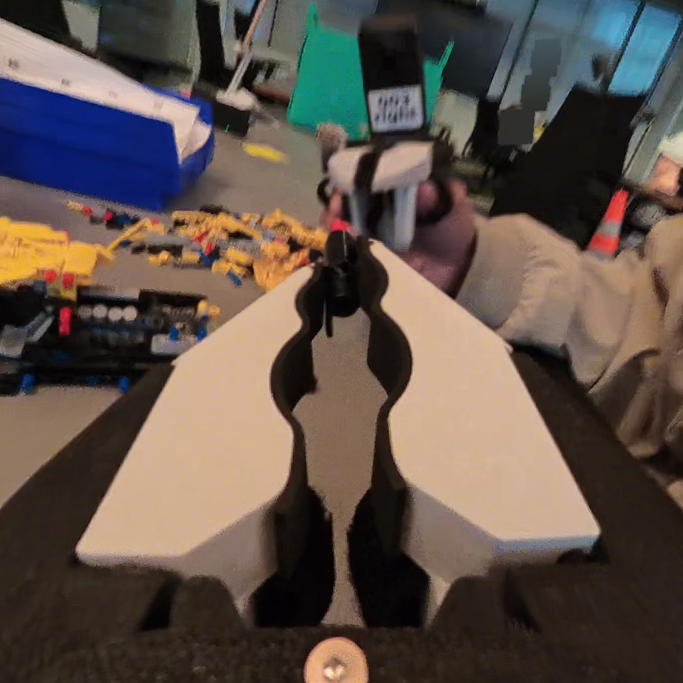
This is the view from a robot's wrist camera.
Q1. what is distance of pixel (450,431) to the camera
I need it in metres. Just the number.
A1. 0.082

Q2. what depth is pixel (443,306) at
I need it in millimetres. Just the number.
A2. 109

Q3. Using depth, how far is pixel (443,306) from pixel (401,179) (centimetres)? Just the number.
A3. 19.3

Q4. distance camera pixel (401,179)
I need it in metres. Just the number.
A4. 0.283

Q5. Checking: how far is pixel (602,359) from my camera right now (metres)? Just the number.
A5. 0.462

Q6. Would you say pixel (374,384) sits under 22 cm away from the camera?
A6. no

